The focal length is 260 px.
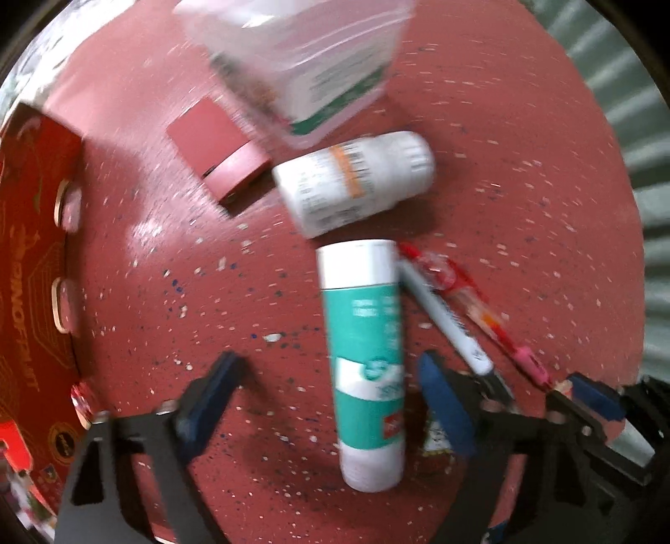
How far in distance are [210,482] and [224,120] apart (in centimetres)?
19.7

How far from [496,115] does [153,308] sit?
221 millimetres

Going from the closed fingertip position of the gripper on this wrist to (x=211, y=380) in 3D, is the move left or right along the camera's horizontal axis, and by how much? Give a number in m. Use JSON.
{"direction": "left", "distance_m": 0.045}

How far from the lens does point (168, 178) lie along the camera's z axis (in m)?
0.104

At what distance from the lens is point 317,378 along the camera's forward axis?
108 mm

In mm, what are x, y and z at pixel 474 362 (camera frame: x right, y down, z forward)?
(68, 36, 103)

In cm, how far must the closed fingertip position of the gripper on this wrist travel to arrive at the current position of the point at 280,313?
3.8

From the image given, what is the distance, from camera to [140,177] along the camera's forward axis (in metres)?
0.102

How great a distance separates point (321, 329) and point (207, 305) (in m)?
0.053

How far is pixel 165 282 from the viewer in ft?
0.350

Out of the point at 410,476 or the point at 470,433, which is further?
the point at 410,476

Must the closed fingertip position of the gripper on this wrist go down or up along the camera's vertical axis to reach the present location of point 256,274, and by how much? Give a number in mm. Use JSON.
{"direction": "up", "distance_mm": 40}

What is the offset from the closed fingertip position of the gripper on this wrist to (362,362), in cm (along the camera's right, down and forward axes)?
(1.2, -0.7, -4.0)

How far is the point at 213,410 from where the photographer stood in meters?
0.078

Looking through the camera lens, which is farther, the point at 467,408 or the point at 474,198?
the point at 474,198

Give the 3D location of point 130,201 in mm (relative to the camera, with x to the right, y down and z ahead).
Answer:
(-107, -45, 103)

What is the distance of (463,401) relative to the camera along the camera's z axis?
69 millimetres

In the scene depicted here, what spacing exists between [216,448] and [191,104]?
18.6cm

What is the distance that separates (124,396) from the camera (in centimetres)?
10.4

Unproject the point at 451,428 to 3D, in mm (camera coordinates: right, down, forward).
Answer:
(41, 48, 69)

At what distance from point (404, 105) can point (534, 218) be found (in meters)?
0.096

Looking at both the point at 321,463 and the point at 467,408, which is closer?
the point at 467,408

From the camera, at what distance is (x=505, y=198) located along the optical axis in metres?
0.109

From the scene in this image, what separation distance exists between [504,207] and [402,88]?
83 millimetres

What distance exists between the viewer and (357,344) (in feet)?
0.297
